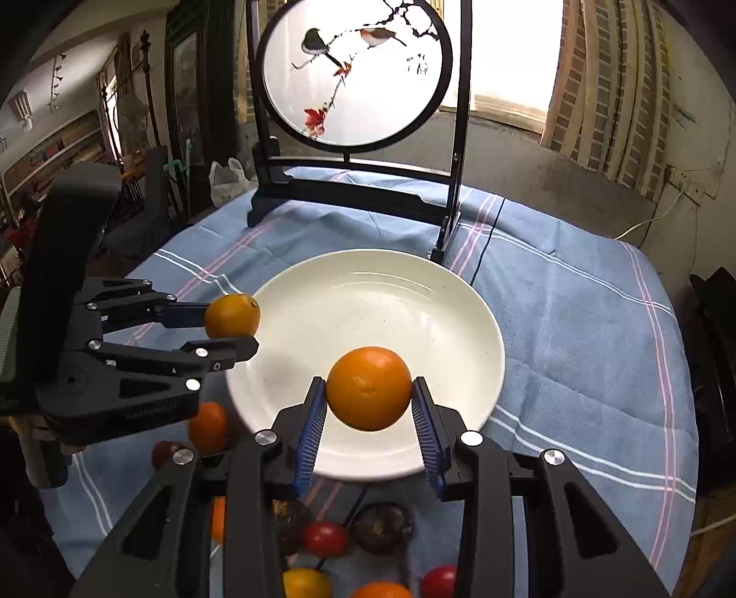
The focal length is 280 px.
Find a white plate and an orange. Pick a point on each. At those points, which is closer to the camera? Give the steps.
White plate: at (333, 304), depth ≈ 31.4 cm
Orange: at (369, 382), depth ≈ 10.8 cm
Compare the depths: 10.8 < 31.4
Closer: orange
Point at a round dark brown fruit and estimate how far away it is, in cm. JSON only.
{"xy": [382, 528], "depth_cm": 15.1}
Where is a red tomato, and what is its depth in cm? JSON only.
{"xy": [325, 540], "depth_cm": 14.0}
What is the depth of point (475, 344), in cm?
25.8
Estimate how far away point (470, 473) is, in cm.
6.3
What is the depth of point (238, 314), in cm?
16.4
